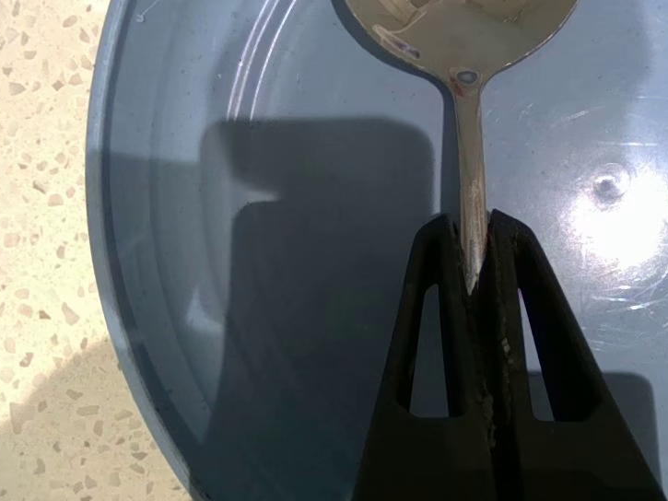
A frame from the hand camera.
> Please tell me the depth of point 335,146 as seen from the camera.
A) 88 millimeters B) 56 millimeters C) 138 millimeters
C
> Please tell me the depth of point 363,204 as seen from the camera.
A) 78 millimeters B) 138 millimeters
B
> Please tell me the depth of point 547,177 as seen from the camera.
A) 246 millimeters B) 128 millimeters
B
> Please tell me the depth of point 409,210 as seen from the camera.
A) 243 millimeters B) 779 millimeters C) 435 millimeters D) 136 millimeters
D
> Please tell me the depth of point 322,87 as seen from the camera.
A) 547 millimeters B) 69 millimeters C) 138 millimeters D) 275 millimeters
C
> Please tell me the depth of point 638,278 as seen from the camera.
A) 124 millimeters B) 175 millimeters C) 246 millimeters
A
